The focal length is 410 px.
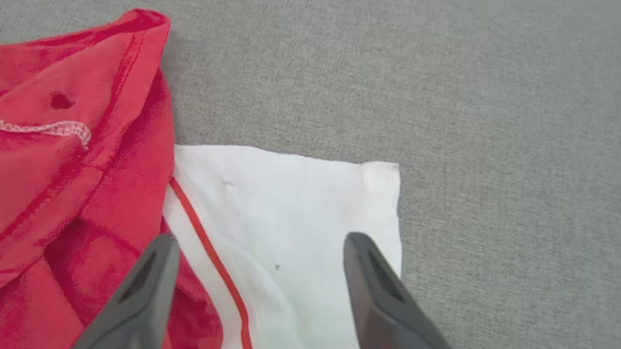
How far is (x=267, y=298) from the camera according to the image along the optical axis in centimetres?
18.9

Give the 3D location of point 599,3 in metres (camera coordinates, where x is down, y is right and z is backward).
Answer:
(-0.140, 0.235, -0.365)

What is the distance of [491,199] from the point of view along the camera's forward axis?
0.795 ft

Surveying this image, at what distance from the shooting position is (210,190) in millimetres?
206

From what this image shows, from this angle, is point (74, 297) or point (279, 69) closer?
point (74, 297)

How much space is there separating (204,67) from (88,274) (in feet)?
0.472

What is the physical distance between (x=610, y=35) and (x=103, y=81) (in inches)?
14.58

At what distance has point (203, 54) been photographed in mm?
248

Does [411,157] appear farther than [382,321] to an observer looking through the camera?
Yes

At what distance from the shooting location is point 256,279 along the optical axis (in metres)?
0.192

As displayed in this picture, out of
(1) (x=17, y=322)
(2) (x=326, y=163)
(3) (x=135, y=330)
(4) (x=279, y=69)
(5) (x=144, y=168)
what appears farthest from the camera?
(4) (x=279, y=69)

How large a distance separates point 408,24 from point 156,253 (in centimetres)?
26.0

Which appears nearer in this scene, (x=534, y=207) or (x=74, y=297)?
(x=74, y=297)

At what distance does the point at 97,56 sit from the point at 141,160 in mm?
55

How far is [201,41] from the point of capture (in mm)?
253

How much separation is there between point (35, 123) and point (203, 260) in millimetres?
92

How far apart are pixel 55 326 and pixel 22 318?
0.012 m

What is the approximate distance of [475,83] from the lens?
0.925ft

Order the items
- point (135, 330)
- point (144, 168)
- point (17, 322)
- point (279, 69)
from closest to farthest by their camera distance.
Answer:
point (135, 330)
point (17, 322)
point (144, 168)
point (279, 69)

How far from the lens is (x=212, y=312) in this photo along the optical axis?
172 mm

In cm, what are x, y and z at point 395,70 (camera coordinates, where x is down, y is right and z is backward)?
(-6.6, 5.3, -27.2)

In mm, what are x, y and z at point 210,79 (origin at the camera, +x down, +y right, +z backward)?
(-57, -59, -240)

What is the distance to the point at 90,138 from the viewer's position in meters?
0.163
